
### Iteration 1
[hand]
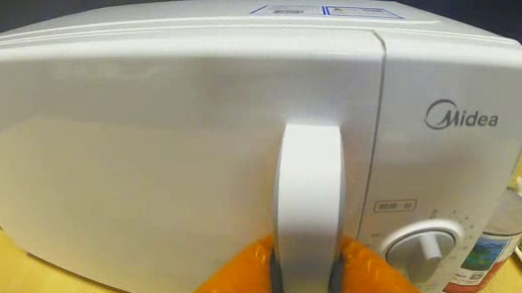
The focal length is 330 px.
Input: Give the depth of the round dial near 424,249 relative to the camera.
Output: 13.2 centimetres
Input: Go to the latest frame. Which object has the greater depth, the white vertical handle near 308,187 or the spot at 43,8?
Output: the spot at 43,8
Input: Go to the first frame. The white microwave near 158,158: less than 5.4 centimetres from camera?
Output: no

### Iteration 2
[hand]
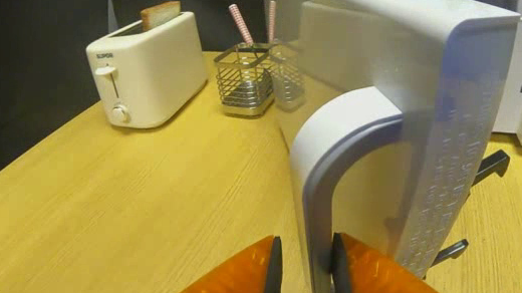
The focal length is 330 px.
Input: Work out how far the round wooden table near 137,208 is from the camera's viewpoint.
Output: 36.4 centimetres
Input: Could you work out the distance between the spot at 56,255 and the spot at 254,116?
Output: 36.3 centimetres
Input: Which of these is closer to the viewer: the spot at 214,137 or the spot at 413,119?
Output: the spot at 413,119

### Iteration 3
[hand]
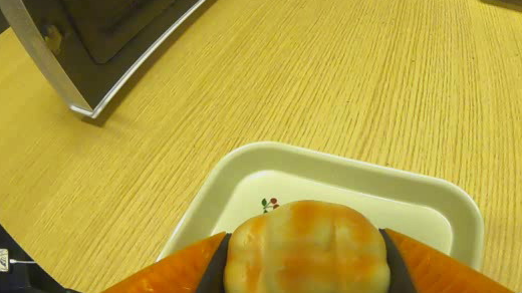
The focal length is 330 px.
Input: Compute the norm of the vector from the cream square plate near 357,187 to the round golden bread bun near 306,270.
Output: 8.4 centimetres
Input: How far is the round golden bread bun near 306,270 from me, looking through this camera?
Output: 10.5 centimetres
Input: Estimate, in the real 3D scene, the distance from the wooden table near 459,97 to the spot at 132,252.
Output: 25.1 centimetres
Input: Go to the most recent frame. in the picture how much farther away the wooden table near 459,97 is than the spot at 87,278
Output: 3.2 centimetres
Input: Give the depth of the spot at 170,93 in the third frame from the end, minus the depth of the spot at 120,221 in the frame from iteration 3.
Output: -8.1 centimetres
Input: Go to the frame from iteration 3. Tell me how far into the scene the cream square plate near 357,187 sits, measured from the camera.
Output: 17.6 centimetres
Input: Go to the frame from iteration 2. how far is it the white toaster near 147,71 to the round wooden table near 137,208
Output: 23.0 centimetres
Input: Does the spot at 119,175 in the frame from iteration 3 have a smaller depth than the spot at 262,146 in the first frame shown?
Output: no
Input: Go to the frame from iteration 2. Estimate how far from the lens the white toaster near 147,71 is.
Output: 46.1 centimetres
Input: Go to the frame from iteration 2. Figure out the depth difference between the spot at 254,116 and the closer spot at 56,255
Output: 20.6 centimetres
